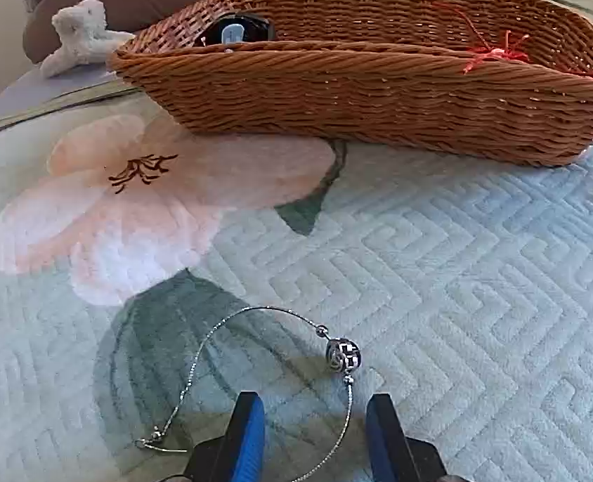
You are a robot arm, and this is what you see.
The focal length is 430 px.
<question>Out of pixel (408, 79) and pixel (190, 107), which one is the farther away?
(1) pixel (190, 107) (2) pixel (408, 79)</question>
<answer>(1) pixel (190, 107)</answer>
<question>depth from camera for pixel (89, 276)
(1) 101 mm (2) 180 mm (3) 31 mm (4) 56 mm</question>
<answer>(2) 180 mm</answer>
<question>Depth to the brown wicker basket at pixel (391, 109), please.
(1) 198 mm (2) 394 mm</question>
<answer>(1) 198 mm</answer>
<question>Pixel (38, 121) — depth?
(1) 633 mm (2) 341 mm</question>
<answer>(2) 341 mm</answer>
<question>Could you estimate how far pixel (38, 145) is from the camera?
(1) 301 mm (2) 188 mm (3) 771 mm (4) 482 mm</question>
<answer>(1) 301 mm</answer>
